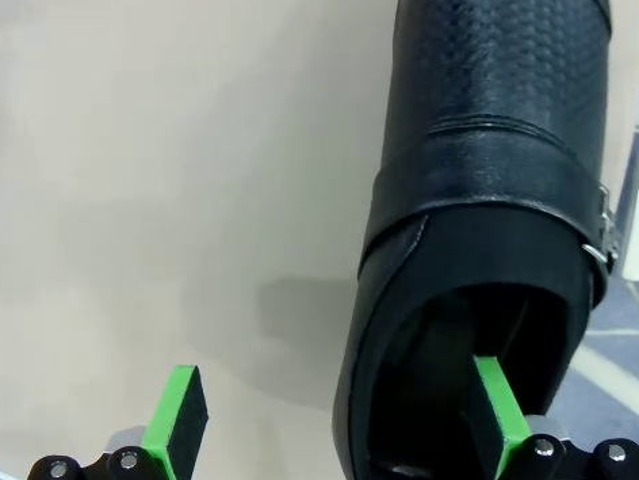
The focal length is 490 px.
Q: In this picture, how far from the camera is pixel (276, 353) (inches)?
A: 8.9 inches.
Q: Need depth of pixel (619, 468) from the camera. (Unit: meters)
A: 0.082 meters.
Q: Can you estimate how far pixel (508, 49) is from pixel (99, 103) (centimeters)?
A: 16.9 centimeters.
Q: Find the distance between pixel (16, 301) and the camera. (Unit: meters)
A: 0.231 meters.
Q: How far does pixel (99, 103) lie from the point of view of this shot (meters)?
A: 0.199 meters.
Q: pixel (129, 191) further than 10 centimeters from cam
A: Yep.
